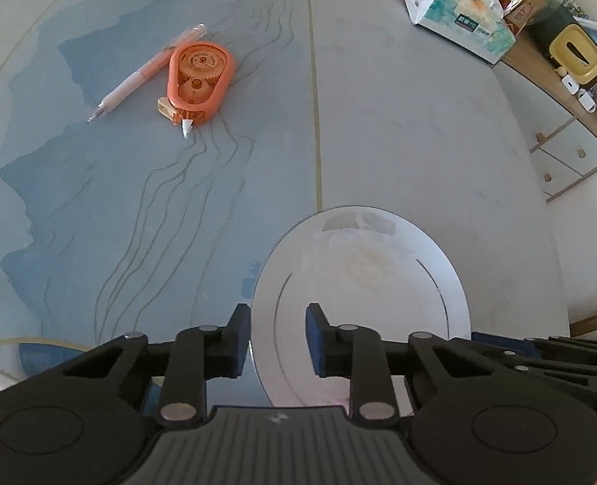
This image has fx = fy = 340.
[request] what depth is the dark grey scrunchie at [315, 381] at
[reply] I'd need a view that shows the dark grey scrunchie, and this one doesn't.
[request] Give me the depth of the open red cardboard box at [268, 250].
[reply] There isn't an open red cardboard box in this view.
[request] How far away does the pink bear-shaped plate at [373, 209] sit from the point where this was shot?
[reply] I don't see a pink bear-shaped plate.
[request] Give a pixel on an orange correction-tape dispenser, and its distance along the optical axis in inches.
[reply] [200, 81], 8 inches
[request] Locate the pink pen and estimate the distance from the camera (inches).
[reply] [145, 72], 8 inches
[request] Locate the tissue box with one point.
[reply] [460, 18]
